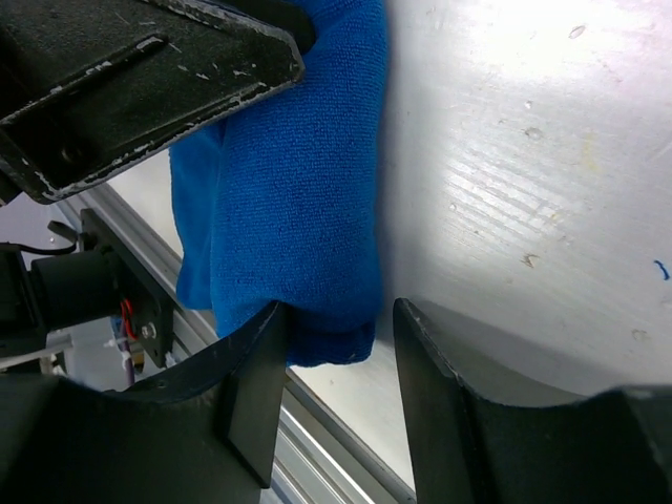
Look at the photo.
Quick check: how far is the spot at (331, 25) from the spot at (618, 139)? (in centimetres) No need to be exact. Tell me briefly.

Close to 9 cm.

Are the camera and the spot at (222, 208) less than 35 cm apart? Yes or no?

yes

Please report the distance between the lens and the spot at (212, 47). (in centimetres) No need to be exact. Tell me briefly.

About 11 cm.

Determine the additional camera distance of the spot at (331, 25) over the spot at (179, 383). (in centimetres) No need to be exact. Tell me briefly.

5 cm.

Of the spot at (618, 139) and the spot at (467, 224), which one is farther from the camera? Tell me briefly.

The spot at (467, 224), by depth.

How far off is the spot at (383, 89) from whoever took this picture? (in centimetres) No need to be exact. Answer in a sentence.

The camera is 15 cm from the spot at (383, 89).

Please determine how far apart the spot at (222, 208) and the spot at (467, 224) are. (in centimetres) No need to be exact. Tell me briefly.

approx 8 cm

